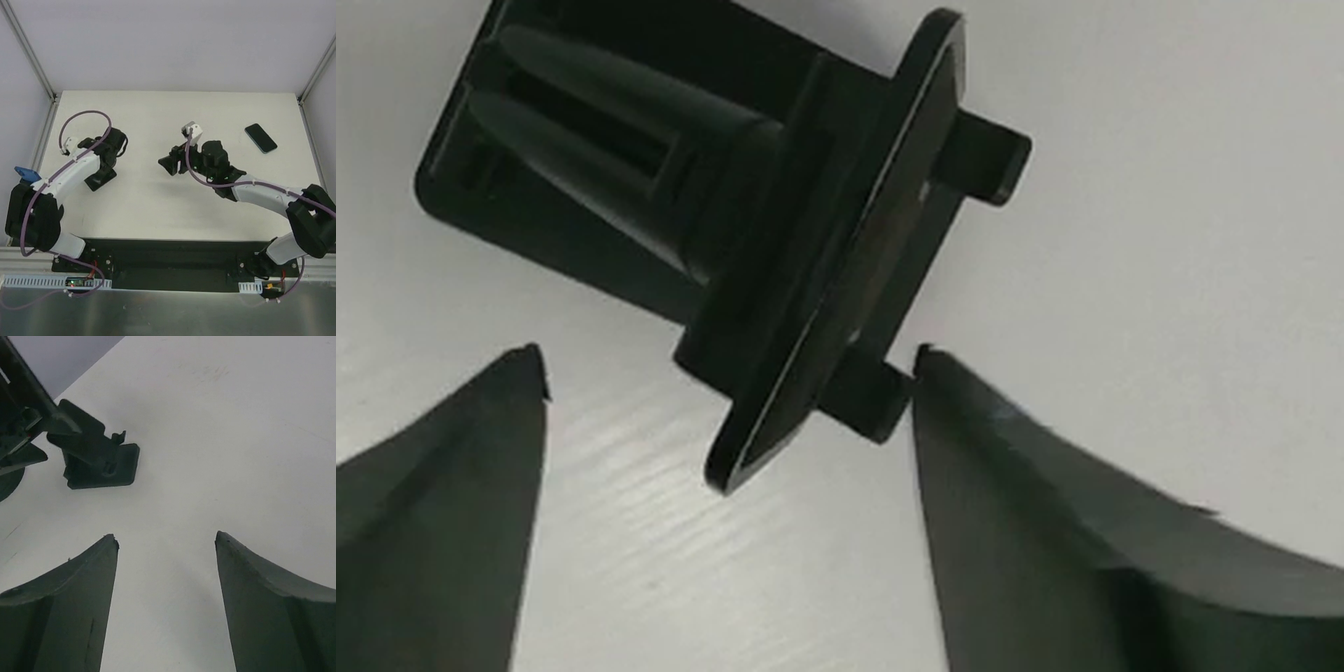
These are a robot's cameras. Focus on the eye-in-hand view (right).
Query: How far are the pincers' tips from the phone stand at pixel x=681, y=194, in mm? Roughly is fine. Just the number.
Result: 32
